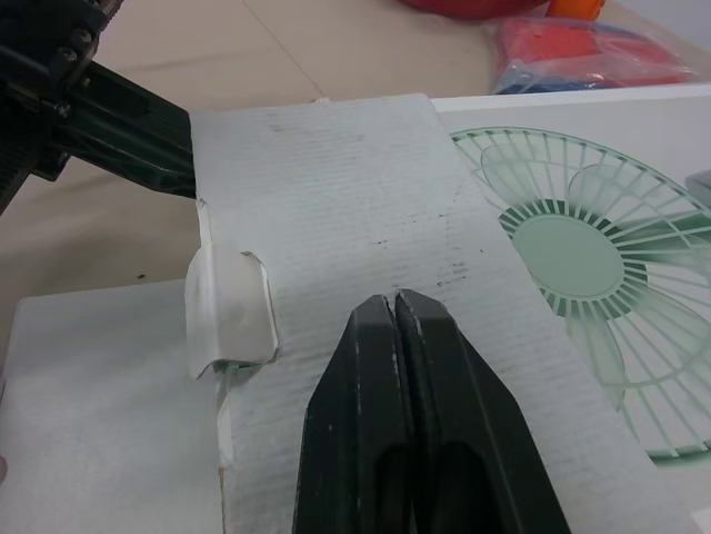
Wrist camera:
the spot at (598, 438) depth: 88mm
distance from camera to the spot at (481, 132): 151mm
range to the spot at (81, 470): 153mm
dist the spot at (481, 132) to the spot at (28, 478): 200mm
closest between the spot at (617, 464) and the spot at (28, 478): the spot at (617, 464)
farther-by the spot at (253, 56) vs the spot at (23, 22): 229mm
